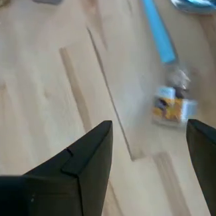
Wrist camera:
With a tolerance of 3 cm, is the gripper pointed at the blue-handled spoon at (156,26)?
No

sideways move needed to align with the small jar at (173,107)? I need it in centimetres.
Best guess: 2.5 cm to the right.

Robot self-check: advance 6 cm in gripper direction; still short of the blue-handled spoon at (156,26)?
Yes

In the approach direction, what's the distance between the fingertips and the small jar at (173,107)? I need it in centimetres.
8.3 cm or so.

